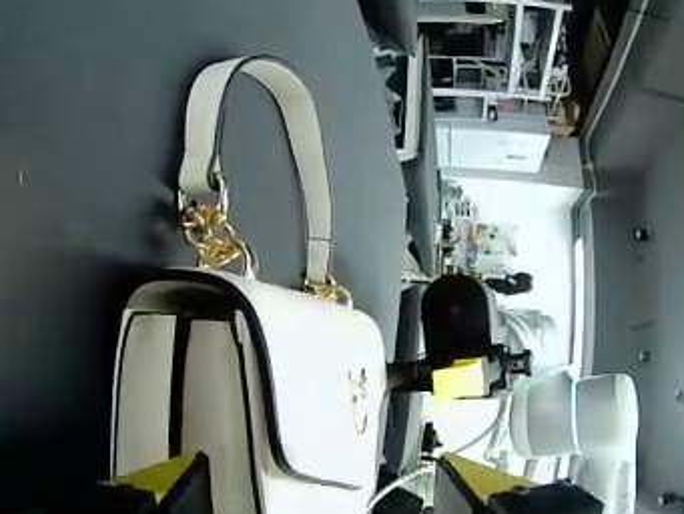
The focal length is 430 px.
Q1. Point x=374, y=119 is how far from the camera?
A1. 0.516 m

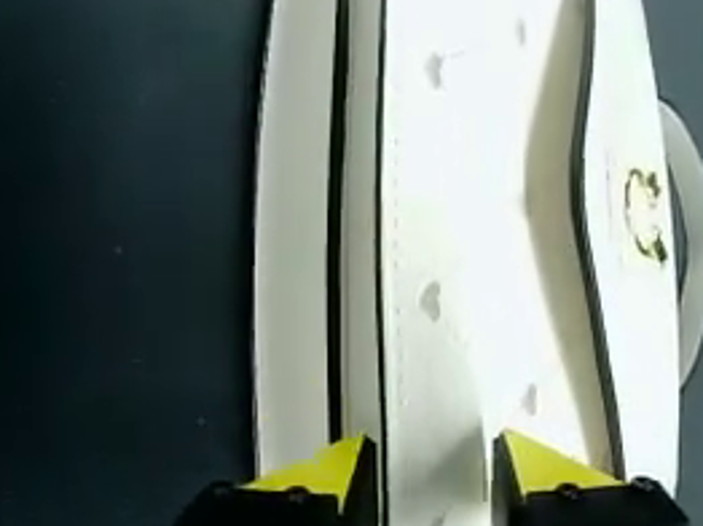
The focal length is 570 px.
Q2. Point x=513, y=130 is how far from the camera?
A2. 0.122 m

